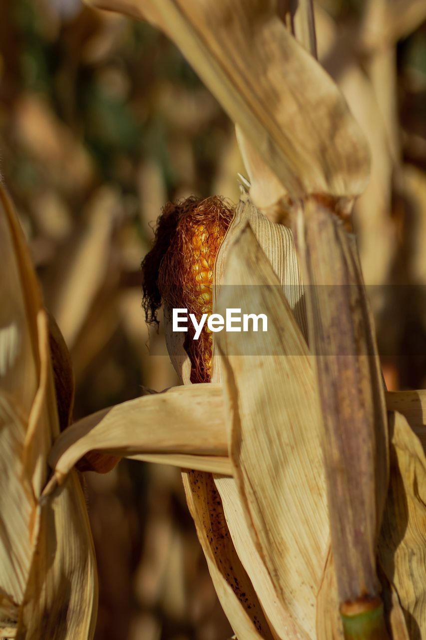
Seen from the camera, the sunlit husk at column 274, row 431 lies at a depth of 36.6 cm.
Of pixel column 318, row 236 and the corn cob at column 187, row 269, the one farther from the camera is the corn cob at column 187, row 269.
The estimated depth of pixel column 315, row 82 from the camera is 33.4 cm.
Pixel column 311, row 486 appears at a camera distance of 37.0 cm.
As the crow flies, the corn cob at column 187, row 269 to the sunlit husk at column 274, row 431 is 12.6 cm.
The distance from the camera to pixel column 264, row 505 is 36.9 cm.
